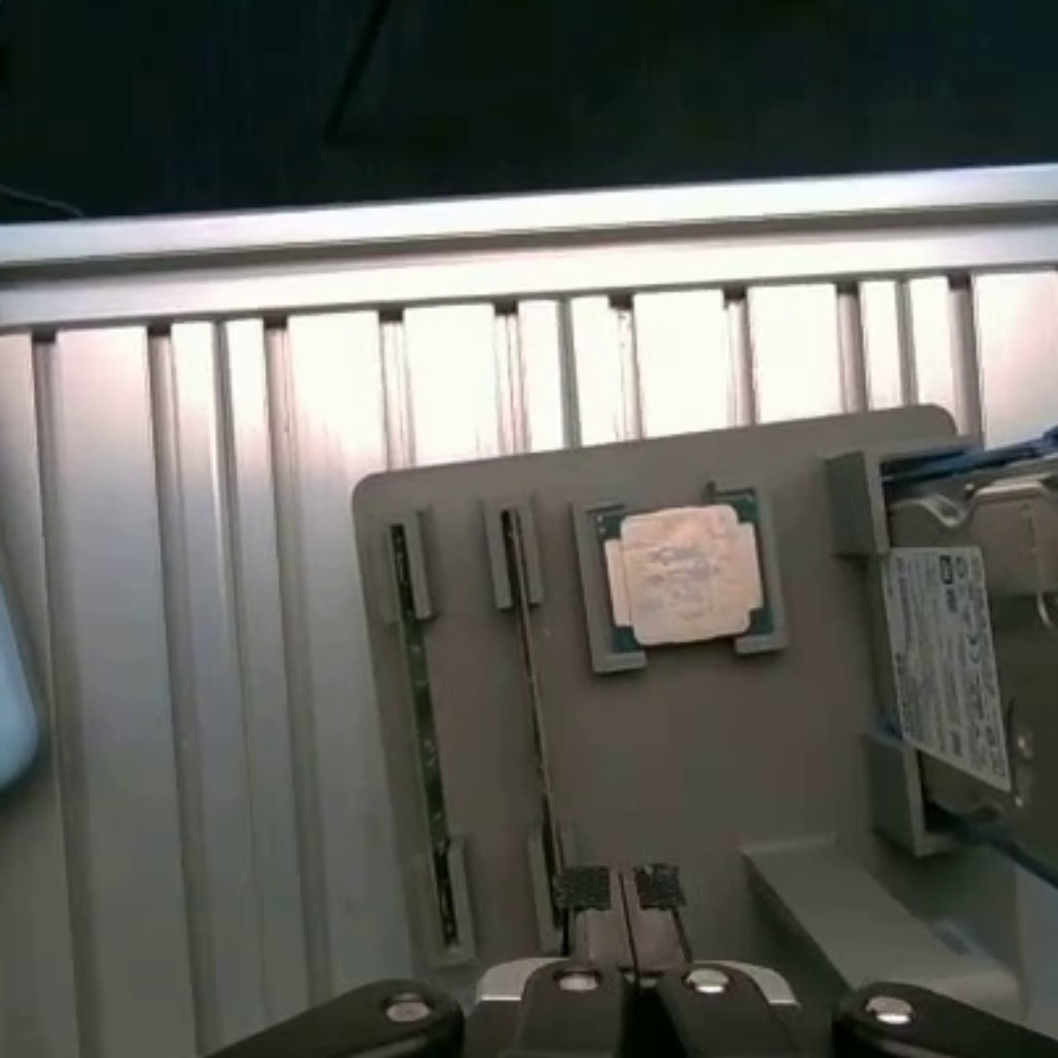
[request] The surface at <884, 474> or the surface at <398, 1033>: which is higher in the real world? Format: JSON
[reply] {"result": "surface at <398, 1033>"}
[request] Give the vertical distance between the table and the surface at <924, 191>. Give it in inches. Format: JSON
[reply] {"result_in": 0.0}
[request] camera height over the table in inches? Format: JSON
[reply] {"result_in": 14.1}
